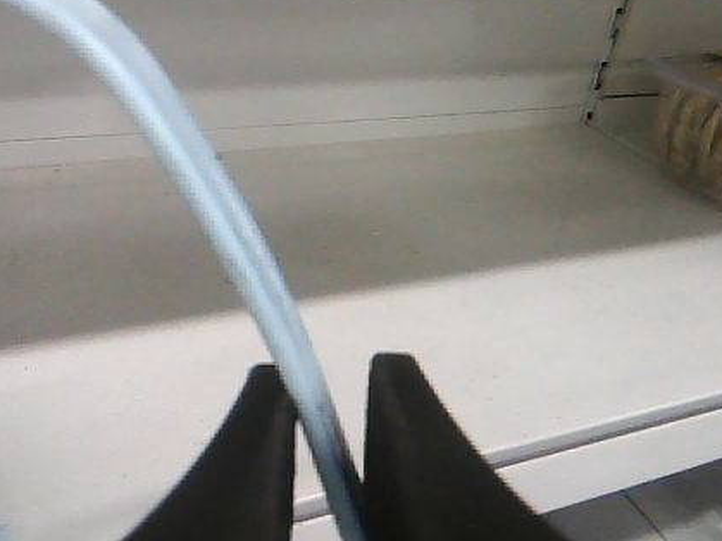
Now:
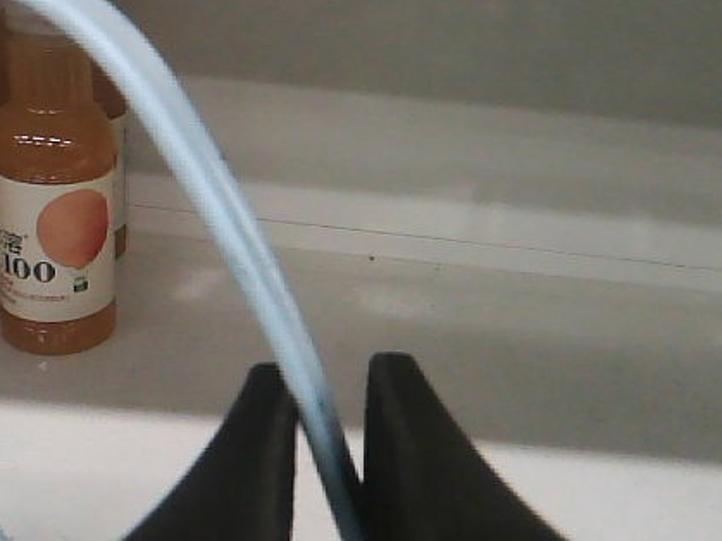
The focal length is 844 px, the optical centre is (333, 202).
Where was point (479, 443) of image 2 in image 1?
[113, 335]
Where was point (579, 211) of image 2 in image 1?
[193, 88]
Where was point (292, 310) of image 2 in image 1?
moved
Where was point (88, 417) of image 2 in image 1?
out of view
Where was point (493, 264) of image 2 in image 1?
[118, 155]
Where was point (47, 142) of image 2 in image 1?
out of view
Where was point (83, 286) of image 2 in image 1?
out of view
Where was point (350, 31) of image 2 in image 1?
out of view
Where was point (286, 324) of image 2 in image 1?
moved
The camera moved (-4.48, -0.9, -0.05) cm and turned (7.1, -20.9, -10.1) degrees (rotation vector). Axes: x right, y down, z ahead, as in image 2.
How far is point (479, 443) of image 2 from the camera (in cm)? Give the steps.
Match in image 1: (113, 335)
Lens distortion: small
With the camera's turn undone = (113, 335) rotated by (-7.1, 20.9, 10.1) degrees = (394, 426)
Disparity in x = 394 - 479 = -85 px
Pixels from centre = 394 - 333 = 61 px
Depth = (focal length · move right - pixels from centre · move ahead) / disparity = (844 · (-4.48) - 61 · (-0.05)) / (-85) = (-3781.12 - (-3.05)) / (-85) = -3778.07 / (-85) = 44.4 cm
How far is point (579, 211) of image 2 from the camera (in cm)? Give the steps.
Match in image 1: (193, 88)
Lens distortion: small
With the camera's turn undone = (193, 88) rotated by (-7.1, 20.9, 10.1) degrees = (516, 198)
Disparity in x = 516 - 579 = -63 px
Pixels from centre = 516 - 333 = 183 px
Depth = (focal length · move right - pixels from centre · move ahead) / disparity = (844 · (-4.48) - 183 · (-0.05)) / (-63) = (-3781.12 - (-9.15)) / (-63) = -3771.97 / (-63) = 59.9 cm
